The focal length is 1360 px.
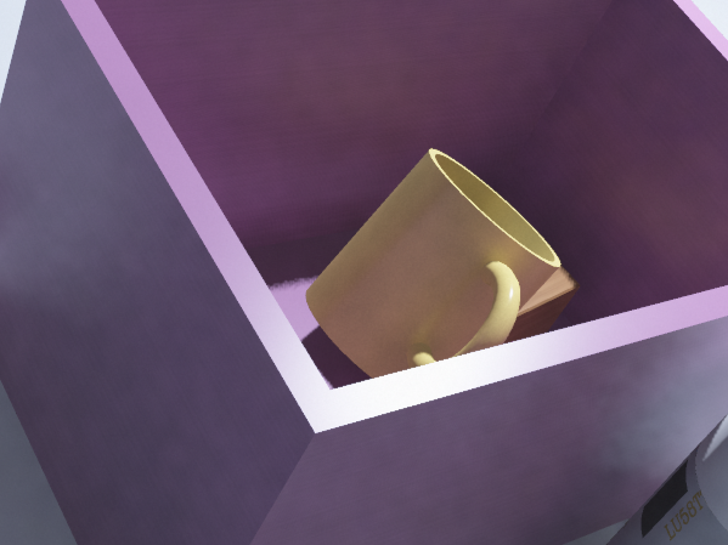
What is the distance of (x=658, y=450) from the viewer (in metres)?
0.560

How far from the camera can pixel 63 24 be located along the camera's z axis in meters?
0.451

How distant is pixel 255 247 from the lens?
25.53 inches

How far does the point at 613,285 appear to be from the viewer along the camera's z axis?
0.668 m

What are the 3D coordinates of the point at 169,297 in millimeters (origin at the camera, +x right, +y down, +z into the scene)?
(-60, 8, 422)

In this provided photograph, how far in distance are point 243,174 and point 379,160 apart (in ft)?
0.254

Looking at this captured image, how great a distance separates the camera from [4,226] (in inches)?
20.49

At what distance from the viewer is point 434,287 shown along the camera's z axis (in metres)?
0.518

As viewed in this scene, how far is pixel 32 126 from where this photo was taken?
0.485 metres

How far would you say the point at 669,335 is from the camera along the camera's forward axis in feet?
1.489

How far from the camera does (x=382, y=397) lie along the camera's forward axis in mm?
385

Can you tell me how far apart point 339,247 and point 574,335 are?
252 millimetres

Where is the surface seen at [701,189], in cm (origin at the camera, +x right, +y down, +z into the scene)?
(15.3, -3.7, 61.3)

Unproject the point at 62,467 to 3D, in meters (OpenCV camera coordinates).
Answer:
(-0.113, 0.073, 0.513)

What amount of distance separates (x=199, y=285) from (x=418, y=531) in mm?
133
